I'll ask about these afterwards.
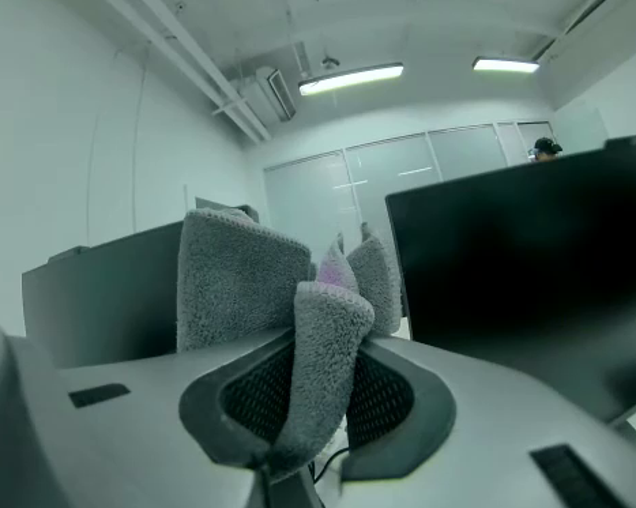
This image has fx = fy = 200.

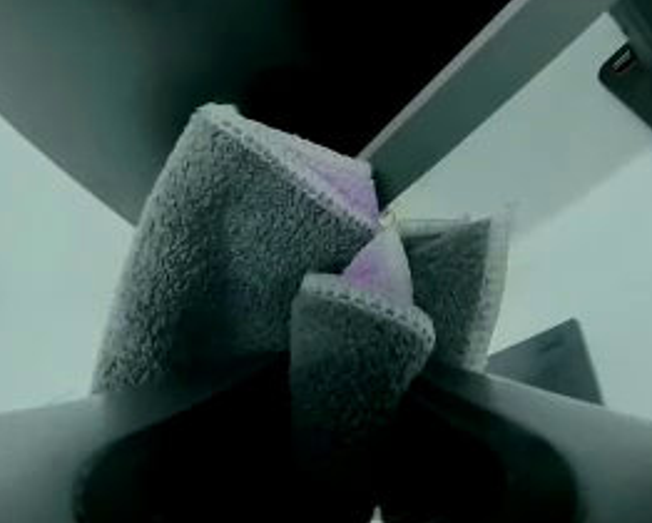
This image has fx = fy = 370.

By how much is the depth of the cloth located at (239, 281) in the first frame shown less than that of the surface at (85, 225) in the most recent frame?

68.4 centimetres

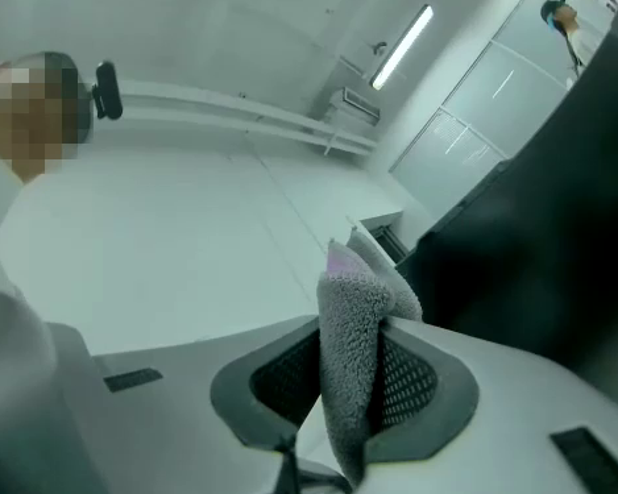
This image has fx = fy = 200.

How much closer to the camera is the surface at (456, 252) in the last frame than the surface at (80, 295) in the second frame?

55.4 centimetres

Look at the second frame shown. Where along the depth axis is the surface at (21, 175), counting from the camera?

About 71.8 centimetres

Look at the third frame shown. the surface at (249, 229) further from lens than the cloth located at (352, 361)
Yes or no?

Yes

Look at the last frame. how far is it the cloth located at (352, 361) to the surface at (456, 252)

About 15.9 centimetres

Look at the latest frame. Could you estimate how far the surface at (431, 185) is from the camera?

About 223.1 centimetres

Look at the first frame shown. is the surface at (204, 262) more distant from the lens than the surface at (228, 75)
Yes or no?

No

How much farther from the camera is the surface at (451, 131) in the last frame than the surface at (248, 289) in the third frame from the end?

173.0 centimetres

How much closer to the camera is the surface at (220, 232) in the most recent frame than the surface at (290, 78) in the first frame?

113.2 centimetres

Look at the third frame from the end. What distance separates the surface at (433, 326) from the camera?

About 13.2 centimetres

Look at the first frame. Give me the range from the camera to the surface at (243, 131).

About 271.7 centimetres

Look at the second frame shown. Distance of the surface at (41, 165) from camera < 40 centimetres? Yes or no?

No

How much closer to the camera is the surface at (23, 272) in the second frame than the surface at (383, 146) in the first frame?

179.4 centimetres

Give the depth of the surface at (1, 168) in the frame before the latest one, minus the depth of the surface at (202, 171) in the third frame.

-72.4 centimetres

